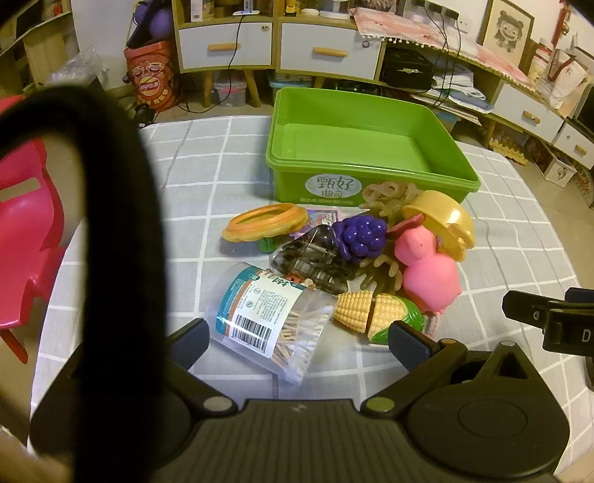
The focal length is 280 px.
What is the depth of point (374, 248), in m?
0.23
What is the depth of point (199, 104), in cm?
103.6
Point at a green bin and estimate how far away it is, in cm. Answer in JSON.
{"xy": [333, 143], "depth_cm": 38.7}
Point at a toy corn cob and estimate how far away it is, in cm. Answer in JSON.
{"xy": [353, 311], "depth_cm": 21.9}
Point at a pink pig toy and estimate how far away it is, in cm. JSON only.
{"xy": [430, 275], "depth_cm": 21.4}
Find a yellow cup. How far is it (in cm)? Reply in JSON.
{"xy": [448, 220], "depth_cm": 21.0}
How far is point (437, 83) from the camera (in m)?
0.82
